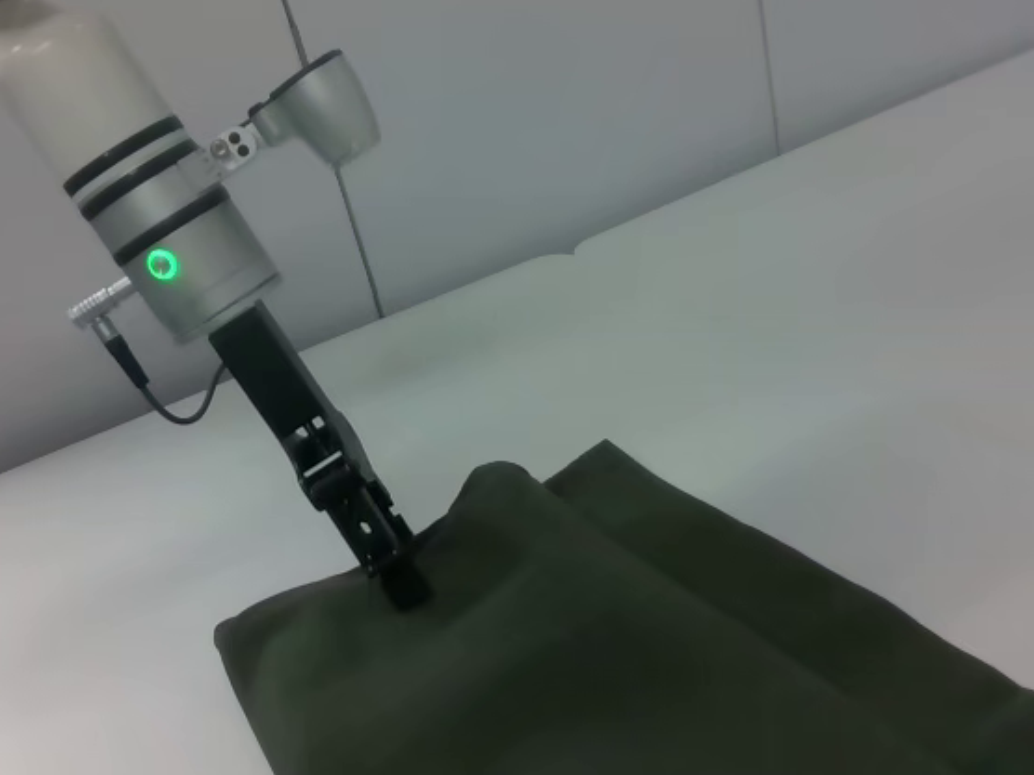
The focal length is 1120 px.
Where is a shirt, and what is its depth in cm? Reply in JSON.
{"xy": [627, 681], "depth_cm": 44.9}
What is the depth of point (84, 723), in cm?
52.4
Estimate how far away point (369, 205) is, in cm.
86.9
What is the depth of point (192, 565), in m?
0.624
